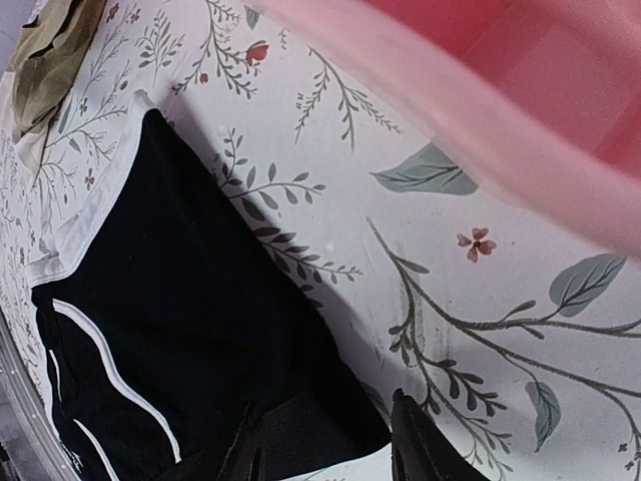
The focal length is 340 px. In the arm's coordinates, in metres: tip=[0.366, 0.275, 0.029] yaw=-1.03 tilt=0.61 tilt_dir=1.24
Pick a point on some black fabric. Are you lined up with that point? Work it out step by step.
Black fabric: at (210, 331)
Going straight down, the gripper lands at: (348, 390)
Error right in the image ≈ -0.061 m
Error up in the image ≈ 0.015 m
Image right, in the arm's axes = (cos(yaw), sin(yaw)) = (cos(-1.03), sin(-1.03)) = (0.515, -0.857)
Image up, in the arm's axes = (-sin(yaw), cos(yaw)) = (0.857, 0.515)
Move = error right × image right + error up × image up = -0.061 × (0.515, -0.857) + 0.015 × (0.857, 0.515) = (-0.019, 0.060) m
New position = tip + move = (0.366, 0.275) + (-0.019, 0.060) = (0.347, 0.335) m
Length of the move = √((-0.019)² + 0.060²) = 0.063 m
Lined up (within 0.02 m)? 0.063 ≥ 0.02, so no
